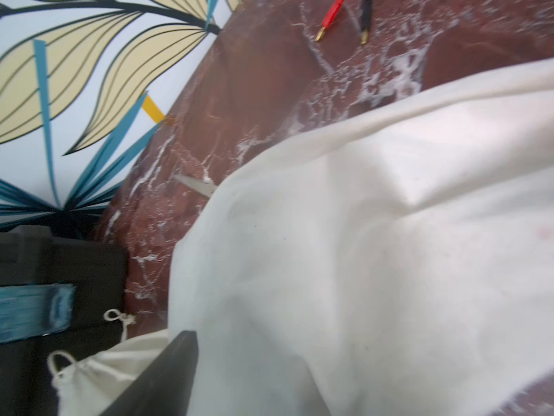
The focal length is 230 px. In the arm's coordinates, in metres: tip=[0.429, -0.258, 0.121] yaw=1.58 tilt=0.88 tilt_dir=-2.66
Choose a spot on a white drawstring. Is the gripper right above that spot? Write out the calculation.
White drawstring: at (127, 319)
Going straight down, the gripper lands at: (345, 310)
Gap right in the picture ≈ -0.285 m
Gap up in the picture ≈ -0.023 m
Picture right, in the arm's axes = (cos(yaw), sin(yaw)) = (cos(1.58), sin(1.58)) = (-0.009, 1.000)
Picture up, in the arm's axes = (-sin(yaw), cos(yaw)) = (-1.000, -0.009)
Move = gap right * picture right + gap up * picture up = -0.285 * (-0.009, 1.000) + (-0.023) * (-1.000, -0.009) = (0.026, -0.285) m
New position = tip + move = (0.429, -0.258) + (0.026, -0.285) = (0.455, -0.543) m
Distance to move = sqrt(0.026^2 + (-0.285)^2) = 0.286 m
Lined up (within 0.02 m)? 0.286 >= 0.02, so no
